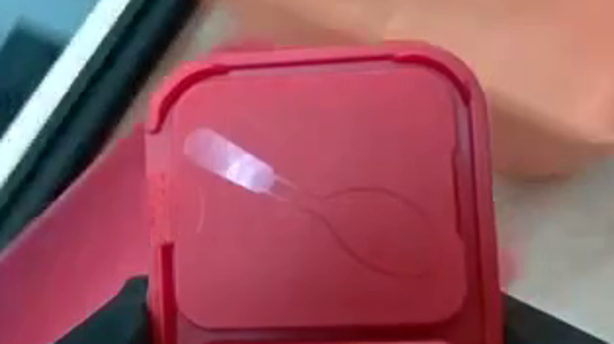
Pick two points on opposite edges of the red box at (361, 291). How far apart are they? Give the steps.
Real size ≈ 4.9 cm
Endpoints: (151, 299), (499, 287)
Size in pixels = √((499 − 151)² + (299 − 287)²) = 348 px
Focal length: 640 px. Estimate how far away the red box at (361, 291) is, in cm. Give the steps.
Depth = focal length × real size / size in pixels = 640 × 4.9 / 348 = 9.0 cm
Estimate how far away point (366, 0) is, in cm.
29.9
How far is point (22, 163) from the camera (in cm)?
28.7
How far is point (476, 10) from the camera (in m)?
0.291
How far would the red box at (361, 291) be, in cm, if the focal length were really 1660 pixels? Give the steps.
Depth = focal length × real size / size in pixels = 1660 × 4.9 / 348 = 23.4 cm
